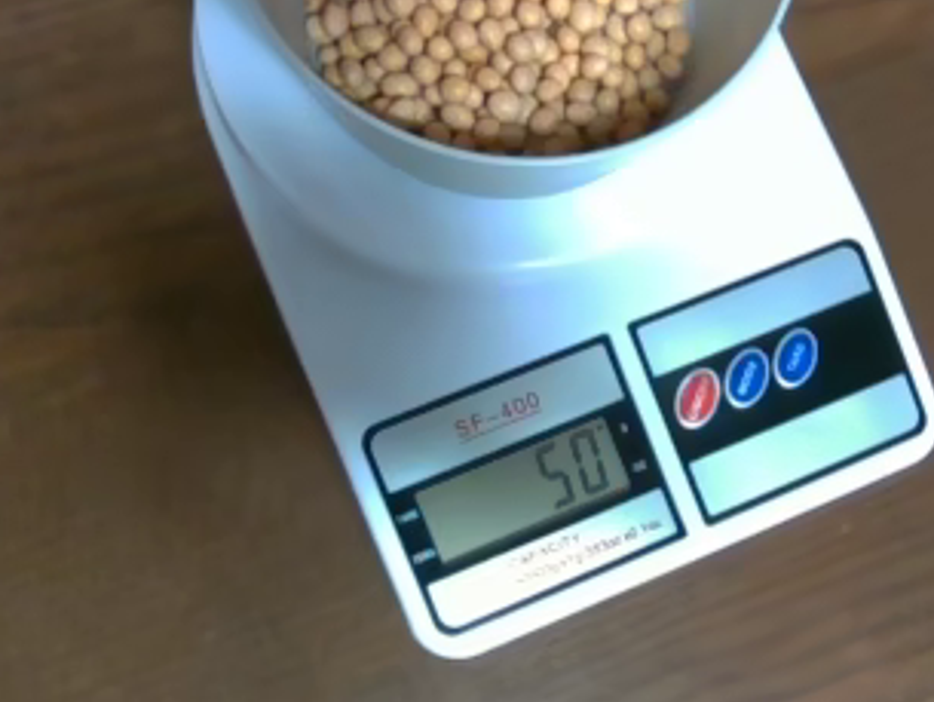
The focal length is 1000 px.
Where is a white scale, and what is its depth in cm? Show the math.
Position in the image: (592, 415)
Edges: (285, 314), (810, 101)
Apparent span = sqrt((810 - 285)**2 + (314 - 101)**2) = 567 px
True span ~ 15.0 cm
Depth = focal length * true span / apparent span = 1000 * 15.0 / 567 = 26.5 cm
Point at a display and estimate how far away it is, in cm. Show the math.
Position in the image: (555, 476)
Edges: (431, 528), (618, 451)
Apparent span = sqrt((618 - 431)**2 + (528 - 451)**2) = 202 px
True span ~ 5.1 cm
Depth = focal length * true span / apparent span = 1000 * 5.1 / 202 = 25.2 cm
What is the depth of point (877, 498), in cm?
27.7
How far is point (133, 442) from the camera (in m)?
0.260
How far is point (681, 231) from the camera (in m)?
0.257
